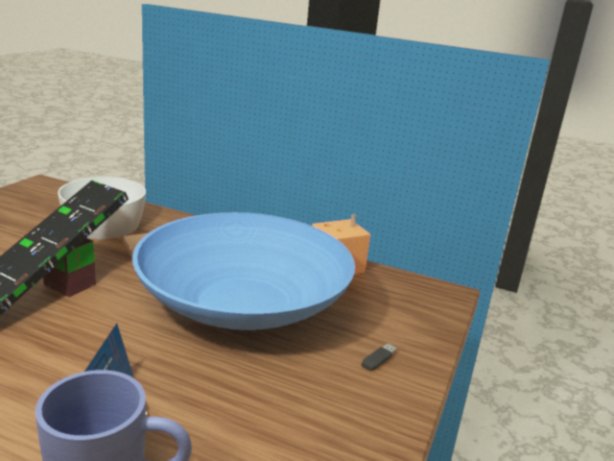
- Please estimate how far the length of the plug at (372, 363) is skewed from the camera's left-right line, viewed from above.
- About 50 deg.
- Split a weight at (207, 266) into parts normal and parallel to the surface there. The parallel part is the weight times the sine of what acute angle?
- About 32 deg.
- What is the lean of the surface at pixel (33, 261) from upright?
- About 67 deg.
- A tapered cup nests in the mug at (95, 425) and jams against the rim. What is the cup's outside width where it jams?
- About 0.067 m.
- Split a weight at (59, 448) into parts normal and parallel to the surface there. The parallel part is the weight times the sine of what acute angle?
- About 90 deg.
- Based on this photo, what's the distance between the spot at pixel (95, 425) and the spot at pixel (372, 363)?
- About 0.276 m.
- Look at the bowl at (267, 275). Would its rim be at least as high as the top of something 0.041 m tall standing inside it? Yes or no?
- Yes.
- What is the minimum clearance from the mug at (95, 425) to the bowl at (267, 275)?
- About 0.122 m.
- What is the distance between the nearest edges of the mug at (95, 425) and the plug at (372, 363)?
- About 0.227 m.
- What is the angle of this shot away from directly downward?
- About 66 deg.
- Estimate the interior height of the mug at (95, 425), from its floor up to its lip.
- About 0.069 m.
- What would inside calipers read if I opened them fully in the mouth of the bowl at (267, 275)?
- About 0.240 m.
